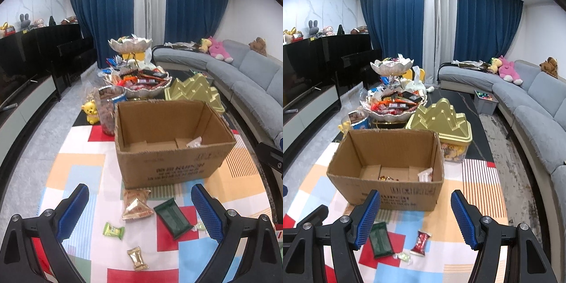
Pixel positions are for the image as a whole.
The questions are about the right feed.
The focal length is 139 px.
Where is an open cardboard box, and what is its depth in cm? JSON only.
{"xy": [389, 199], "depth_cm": 29.0}
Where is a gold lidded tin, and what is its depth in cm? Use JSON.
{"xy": [443, 122], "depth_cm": 38.8}
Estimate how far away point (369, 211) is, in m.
0.093
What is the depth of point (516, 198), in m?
0.743
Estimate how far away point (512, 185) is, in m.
0.824
